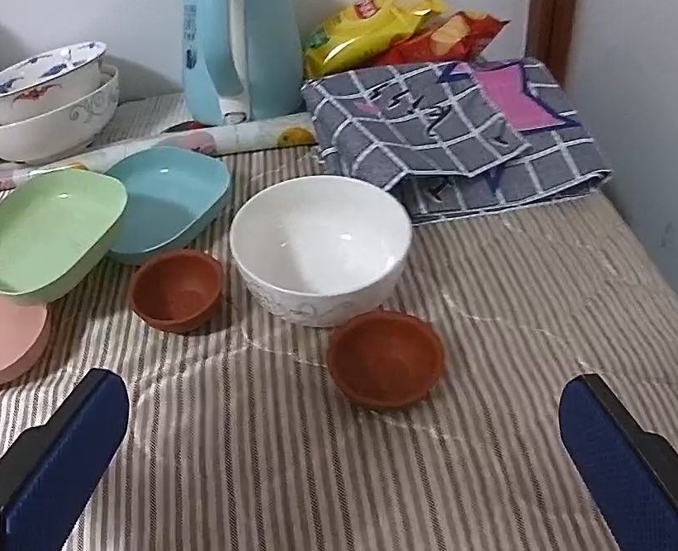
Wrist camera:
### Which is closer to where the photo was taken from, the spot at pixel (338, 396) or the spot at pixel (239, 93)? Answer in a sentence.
The spot at pixel (338, 396) is closer to the camera.

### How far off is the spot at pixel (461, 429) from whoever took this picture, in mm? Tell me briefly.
About 298 mm.

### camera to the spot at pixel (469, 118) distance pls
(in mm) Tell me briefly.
Looks like 471 mm.

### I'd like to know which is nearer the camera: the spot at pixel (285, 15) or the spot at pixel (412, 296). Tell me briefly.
The spot at pixel (412, 296), by the look of it.

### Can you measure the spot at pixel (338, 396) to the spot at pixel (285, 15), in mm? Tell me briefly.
approx 407 mm

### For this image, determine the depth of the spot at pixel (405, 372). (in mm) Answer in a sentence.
It's about 315 mm away.

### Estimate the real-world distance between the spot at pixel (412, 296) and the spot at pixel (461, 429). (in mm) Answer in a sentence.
I'd say 114 mm.

